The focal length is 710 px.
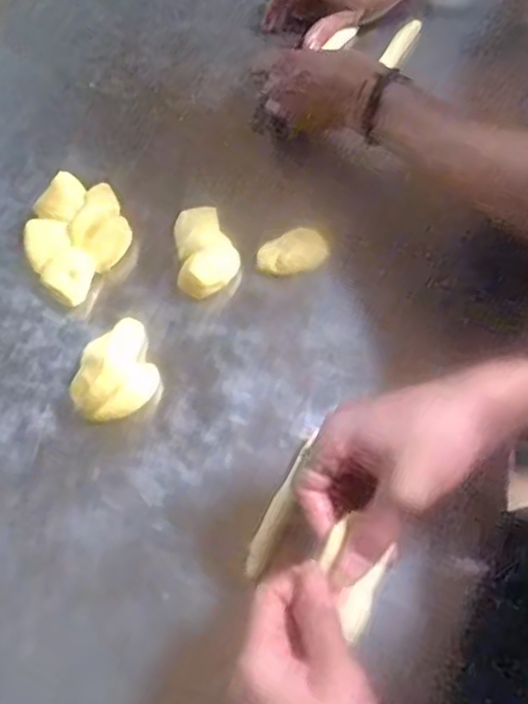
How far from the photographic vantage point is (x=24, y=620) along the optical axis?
0.519 m

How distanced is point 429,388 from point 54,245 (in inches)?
13.77

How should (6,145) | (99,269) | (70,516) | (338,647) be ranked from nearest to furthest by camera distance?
(338,647) < (70,516) < (99,269) < (6,145)

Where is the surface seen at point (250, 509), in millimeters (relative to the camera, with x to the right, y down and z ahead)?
(-11, 113, 546)

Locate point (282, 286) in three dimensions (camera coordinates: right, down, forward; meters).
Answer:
(0.015, -0.057, 0.609)

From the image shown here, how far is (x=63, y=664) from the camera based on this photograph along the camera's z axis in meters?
0.512

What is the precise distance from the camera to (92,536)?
537 millimetres

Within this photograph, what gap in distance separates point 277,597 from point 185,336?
0.802 ft

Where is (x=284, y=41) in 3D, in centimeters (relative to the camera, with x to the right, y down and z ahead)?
(2.3, -32.8, 72.1)

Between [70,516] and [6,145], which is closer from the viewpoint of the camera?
[70,516]

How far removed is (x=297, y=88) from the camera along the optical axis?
610 millimetres

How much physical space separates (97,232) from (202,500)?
0.245m

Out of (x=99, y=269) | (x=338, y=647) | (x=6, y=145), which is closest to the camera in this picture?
(x=338, y=647)

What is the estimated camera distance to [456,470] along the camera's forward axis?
40.0cm

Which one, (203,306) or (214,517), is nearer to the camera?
(214,517)

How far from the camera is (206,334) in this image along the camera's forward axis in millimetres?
598

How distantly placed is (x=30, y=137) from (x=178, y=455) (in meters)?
0.357

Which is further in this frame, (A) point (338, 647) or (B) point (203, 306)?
(B) point (203, 306)

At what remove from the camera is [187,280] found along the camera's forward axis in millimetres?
598

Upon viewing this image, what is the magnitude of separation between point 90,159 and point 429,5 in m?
0.376

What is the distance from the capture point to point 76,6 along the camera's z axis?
2.418ft

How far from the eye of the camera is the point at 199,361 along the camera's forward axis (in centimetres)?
58.9

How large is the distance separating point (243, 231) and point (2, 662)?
375mm
